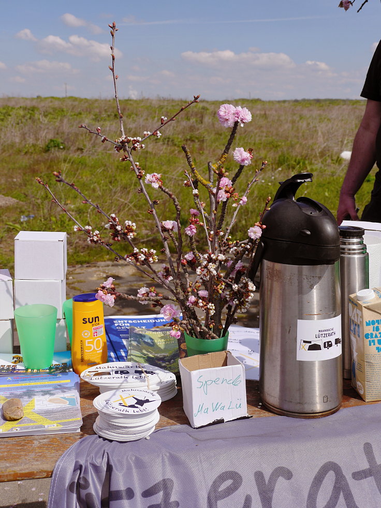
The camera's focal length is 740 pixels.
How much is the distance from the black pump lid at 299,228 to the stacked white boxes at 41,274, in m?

0.58 m

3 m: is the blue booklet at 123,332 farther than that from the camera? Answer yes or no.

no

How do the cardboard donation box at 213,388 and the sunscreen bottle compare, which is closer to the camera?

the cardboard donation box

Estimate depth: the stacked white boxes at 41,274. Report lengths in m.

1.50 m

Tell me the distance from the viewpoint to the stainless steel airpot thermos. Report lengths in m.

1.19 m

